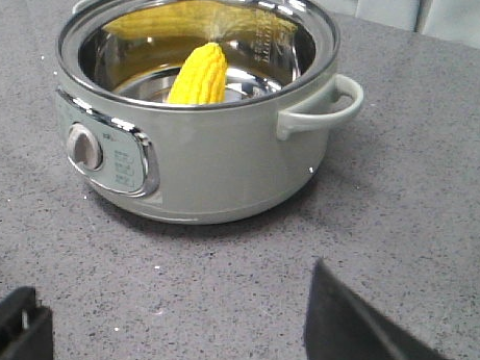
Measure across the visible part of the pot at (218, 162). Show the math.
Physical size ≈ 23.5 cm
Edge pixels: (57, 103), (362, 97)
Size in pixels = √((362 − 57)² + (103 − 97)²) = 305 px
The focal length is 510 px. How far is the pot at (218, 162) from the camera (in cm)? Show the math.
Depth = focal length × physical size / size in pixels = 510 × 23.5 / 305 = 39.3 cm
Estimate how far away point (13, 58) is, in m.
0.71
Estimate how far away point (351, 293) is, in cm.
10.3
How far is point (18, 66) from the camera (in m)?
0.69
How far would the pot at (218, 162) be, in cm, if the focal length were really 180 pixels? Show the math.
Depth = focal length × physical size / size in pixels = 180 × 23.5 / 305 = 13.9 cm
